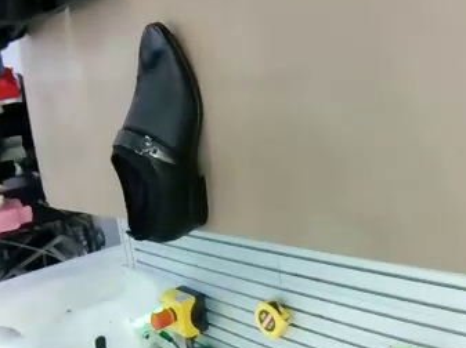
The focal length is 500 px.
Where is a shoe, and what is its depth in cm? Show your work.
Pixel: (154, 158)
Edge pixels: (151, 24), (161, 240)
Size in pixels = sqrt((161 - 151)^2 + (240 - 24)^2) = 216 px
Physical size ≈ 27.6 cm
Depth = focal length * physical size / size in pixels = 500 * 27.6 / 216 = 63.9 cm
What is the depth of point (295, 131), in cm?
50.5
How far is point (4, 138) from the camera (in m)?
1.835
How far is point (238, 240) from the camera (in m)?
0.845
